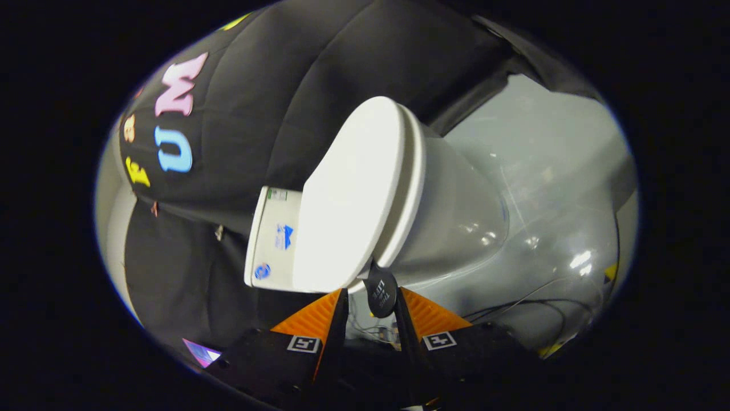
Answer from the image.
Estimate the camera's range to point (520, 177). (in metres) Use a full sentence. Point (520, 177) appears at a camera distance of 0.317 metres.
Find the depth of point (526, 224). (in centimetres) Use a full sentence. The distance between the lens and point (526, 224) is 30.2 centimetres.
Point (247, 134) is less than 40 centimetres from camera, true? no
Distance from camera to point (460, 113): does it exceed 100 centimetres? no
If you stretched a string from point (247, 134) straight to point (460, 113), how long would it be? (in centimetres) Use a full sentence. distance from point (247, 134) to point (460, 113) is roughly 80.1 centimetres
